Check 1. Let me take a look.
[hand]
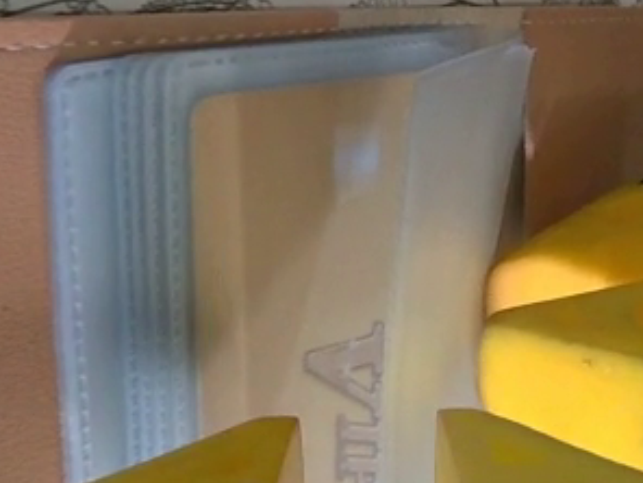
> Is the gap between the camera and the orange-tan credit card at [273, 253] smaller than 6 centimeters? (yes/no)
no
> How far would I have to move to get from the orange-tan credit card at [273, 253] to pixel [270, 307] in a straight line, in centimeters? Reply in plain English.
Going straight from the orange-tan credit card at [273, 253] to pixel [270, 307] covers 0.7 centimeters.
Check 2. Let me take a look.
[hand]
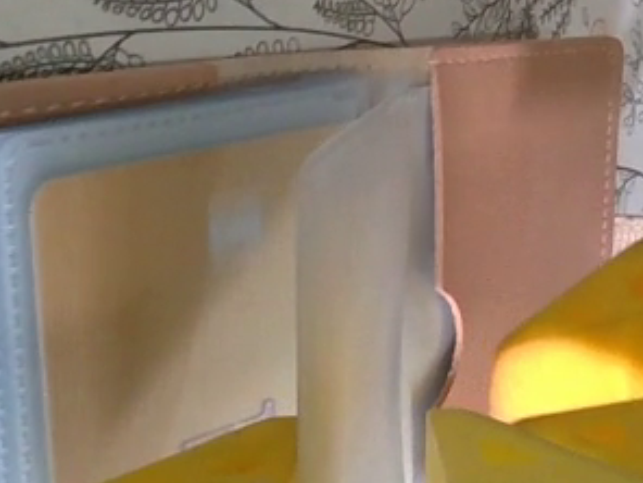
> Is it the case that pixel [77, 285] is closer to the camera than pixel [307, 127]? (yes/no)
yes
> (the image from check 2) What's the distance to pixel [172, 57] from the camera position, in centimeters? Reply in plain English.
Pixel [172, 57] sits 10.9 centimeters from the camera.
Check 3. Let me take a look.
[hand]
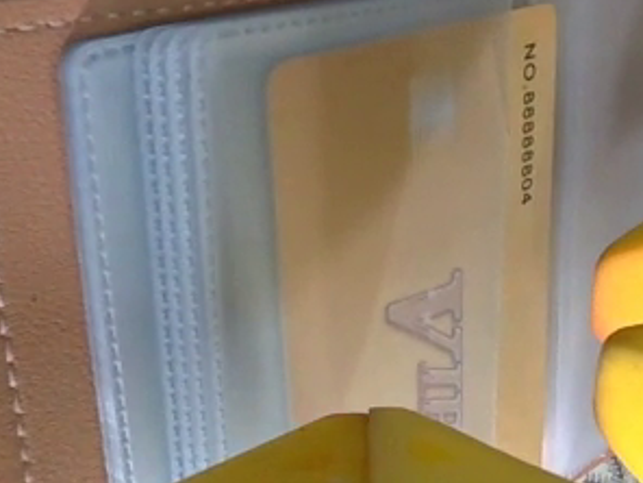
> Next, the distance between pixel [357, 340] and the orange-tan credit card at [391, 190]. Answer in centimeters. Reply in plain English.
Measured point to point, pixel [357, 340] and the orange-tan credit card at [391, 190] are 2.1 centimeters apart.
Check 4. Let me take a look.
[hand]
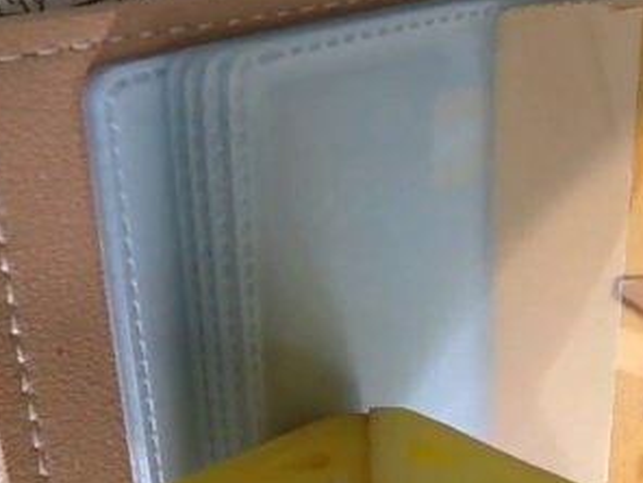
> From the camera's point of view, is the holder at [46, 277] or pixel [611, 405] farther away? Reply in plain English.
Of pixel [611, 405] and the holder at [46, 277], the one farther from the camera is pixel [611, 405].
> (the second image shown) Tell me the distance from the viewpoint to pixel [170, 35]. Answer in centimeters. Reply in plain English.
The camera depth at pixel [170, 35] is 10.8 centimeters.
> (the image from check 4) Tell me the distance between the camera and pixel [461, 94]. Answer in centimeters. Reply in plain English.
Pixel [461, 94] lies at roughly 9.2 centimeters from the camera.
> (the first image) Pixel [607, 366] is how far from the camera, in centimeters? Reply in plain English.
Pixel [607, 366] appears at a camera distance of 10.5 centimeters.
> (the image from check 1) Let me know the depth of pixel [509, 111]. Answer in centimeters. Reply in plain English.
The depth of pixel [509, 111] is 13.9 centimeters.
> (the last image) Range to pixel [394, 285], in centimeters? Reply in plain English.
From the lens, pixel [394, 285] is about 9.5 centimeters away.
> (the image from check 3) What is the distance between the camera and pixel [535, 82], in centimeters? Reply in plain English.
Looking through the camera, pixel [535, 82] is about 12.9 centimeters away.
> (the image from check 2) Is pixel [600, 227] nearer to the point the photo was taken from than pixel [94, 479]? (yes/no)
no
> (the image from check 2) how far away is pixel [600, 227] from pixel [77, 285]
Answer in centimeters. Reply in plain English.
From pixel [77, 285] to pixel [600, 227] it is 12.4 centimeters.
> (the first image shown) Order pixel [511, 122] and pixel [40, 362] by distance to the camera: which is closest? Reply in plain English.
Between pixel [511, 122] and pixel [40, 362], the one closer to the camera is pixel [40, 362].
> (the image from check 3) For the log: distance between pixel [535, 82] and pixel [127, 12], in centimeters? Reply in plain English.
Measured in 3D, the distance from pixel [535, 82] to pixel [127, 12] is 6.8 centimeters.
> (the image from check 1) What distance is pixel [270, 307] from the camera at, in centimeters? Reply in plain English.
The camera depth at pixel [270, 307] is 10.9 centimeters.
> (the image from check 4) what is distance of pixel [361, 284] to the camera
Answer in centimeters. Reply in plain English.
Pixel [361, 284] sits 9.2 centimeters from the camera.
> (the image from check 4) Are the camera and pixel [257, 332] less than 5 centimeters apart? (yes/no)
no
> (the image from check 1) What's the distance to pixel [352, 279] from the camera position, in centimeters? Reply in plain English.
From the lens, pixel [352, 279] is about 11.9 centimeters away.
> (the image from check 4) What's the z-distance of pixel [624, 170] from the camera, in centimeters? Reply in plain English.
By my estimate, pixel [624, 170] is 10.3 centimeters from the camera.
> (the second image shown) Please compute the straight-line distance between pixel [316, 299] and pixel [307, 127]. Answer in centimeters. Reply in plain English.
The estimated distance from pixel [307, 127] to pixel [316, 299] is 2.4 centimeters.
